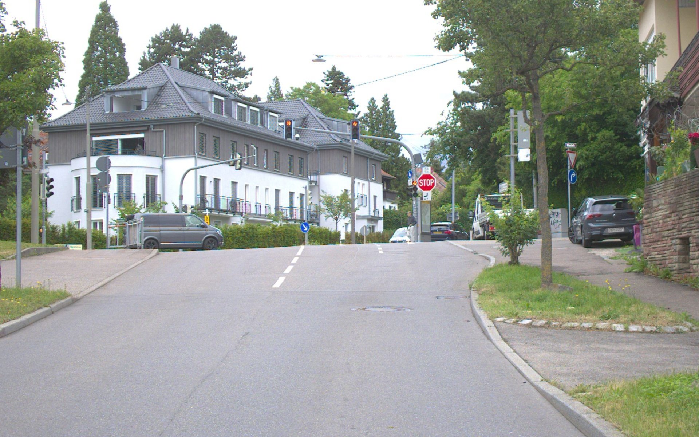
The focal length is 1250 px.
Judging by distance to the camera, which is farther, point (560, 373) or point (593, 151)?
point (593, 151)

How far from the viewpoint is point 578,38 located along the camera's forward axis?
16670 millimetres

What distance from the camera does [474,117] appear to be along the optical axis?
70.1 m

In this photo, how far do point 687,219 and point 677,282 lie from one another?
44.7 inches

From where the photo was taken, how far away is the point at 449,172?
60.8m

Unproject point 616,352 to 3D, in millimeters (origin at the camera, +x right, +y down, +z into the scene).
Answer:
(2691, 1375, 12473)

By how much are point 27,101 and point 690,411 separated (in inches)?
467

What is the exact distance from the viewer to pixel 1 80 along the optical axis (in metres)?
17.3

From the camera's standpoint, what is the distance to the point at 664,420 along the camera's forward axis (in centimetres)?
776

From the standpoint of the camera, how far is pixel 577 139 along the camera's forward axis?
53656 millimetres

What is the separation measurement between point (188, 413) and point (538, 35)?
9.78 metres

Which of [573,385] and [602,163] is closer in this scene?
[573,385]

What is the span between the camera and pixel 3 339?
14.5m

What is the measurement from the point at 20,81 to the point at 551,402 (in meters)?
11.2

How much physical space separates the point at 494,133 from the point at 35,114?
53.6 metres

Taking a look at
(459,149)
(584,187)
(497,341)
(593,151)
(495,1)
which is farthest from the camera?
(459,149)

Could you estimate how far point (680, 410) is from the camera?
8059 millimetres

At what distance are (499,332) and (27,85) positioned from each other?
25.3 ft

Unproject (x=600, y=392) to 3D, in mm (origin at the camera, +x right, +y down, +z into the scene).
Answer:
(1898, 1330, 9352)

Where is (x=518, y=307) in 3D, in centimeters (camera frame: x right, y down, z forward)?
(223, 121, 1618)

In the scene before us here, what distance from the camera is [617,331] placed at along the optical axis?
1403cm

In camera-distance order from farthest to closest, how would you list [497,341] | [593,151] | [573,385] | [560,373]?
1. [593,151]
2. [497,341]
3. [560,373]
4. [573,385]

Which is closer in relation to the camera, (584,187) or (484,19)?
(484,19)
